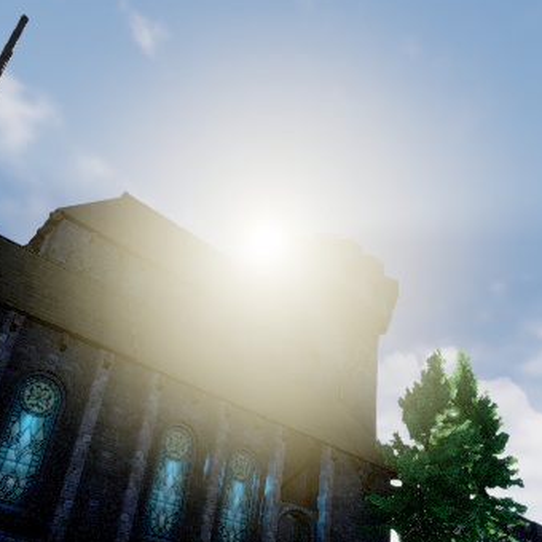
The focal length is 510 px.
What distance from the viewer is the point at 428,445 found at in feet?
72.9

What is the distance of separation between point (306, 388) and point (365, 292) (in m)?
8.95

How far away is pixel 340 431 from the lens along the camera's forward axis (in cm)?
2347

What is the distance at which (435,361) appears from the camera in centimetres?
2482

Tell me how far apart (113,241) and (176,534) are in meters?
11.9

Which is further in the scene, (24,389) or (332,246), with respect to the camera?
(332,246)

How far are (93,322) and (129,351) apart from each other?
154 centimetres

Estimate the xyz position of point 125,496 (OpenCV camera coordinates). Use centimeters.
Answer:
(-447, 693, 1461)

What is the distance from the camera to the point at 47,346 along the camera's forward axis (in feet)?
49.9

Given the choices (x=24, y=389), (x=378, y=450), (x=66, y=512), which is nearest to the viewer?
(x=66, y=512)

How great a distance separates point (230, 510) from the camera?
17.5 m

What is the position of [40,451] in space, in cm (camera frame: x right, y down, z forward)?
(-669, 526, 1389)

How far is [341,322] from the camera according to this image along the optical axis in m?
31.5

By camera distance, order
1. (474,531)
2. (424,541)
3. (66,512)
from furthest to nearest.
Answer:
1. (474,531)
2. (424,541)
3. (66,512)

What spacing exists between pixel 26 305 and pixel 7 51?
25.3 feet

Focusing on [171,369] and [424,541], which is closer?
[171,369]

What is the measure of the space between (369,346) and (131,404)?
19.5m

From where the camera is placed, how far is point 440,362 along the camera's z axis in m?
24.9

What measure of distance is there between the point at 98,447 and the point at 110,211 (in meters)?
12.3

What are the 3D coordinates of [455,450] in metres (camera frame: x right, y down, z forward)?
(7.48, 7.34, 20.26)

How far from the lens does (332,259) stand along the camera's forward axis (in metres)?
31.6

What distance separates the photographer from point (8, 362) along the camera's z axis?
1424 centimetres

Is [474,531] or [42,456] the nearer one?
[42,456]
